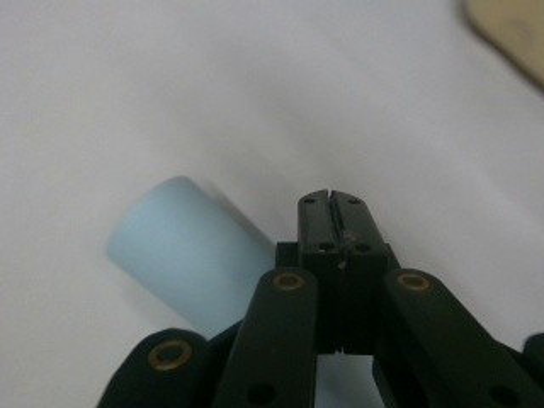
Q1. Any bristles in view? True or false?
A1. false

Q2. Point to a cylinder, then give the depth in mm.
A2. (187, 255), 119 millimetres

